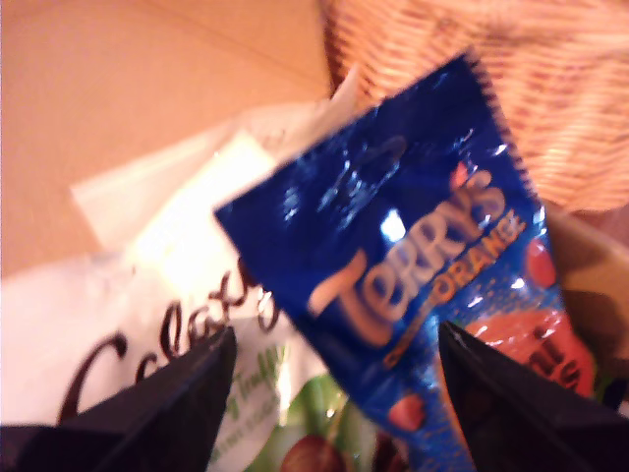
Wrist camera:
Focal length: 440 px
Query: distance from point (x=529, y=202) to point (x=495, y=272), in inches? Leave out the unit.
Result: 1.1
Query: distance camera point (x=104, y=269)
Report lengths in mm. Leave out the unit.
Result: 150
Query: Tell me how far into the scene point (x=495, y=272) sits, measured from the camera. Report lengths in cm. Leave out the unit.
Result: 14.7
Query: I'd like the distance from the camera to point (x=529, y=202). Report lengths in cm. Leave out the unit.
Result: 15.4
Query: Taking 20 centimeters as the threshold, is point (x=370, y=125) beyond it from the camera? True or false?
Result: False
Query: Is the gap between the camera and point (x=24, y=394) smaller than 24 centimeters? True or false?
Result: True
